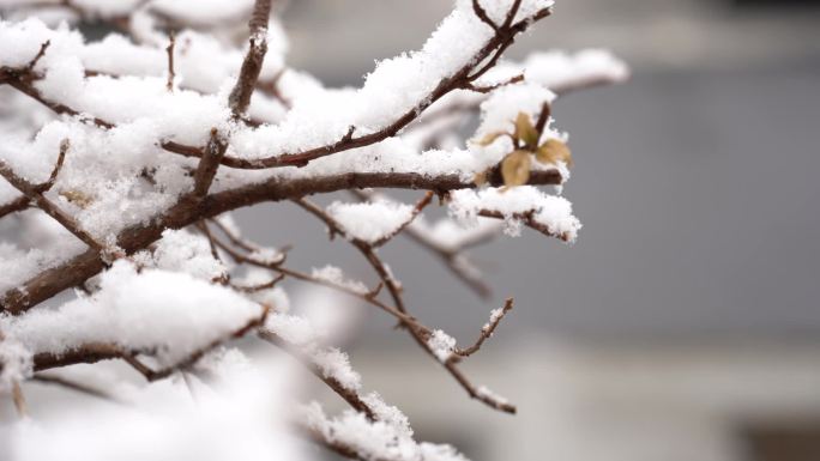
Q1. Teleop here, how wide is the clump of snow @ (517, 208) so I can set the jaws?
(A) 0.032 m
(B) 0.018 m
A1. (B) 0.018 m

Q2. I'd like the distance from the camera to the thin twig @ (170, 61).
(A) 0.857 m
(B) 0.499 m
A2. (B) 0.499 m

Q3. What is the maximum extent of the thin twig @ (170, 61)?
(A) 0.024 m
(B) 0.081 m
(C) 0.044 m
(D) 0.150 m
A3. (A) 0.024 m

